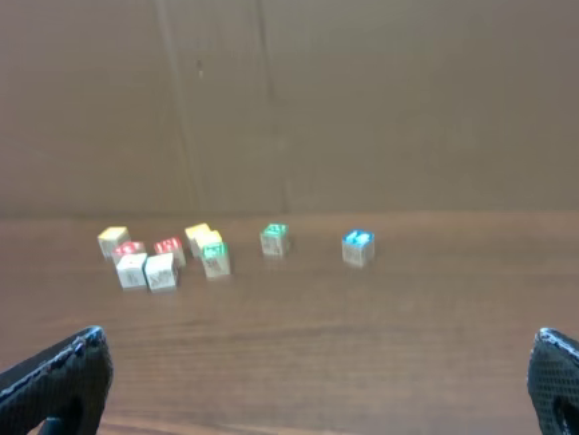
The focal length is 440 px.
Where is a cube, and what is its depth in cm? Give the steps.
Pixel: (357, 241)
Edge pixels: (358, 230), (358, 267)
Apparent size = 267 - 230 = 37 px
Physical size ≈ 4.3 cm
Distance = focal length · physical size / apparent size = 440 · 4.3 / 37 = 51.1 cm
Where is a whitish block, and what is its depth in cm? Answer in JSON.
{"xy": [114, 236], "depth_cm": 60.1}
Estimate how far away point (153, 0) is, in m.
0.59
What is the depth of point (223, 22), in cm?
58.3
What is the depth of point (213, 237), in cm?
56.2
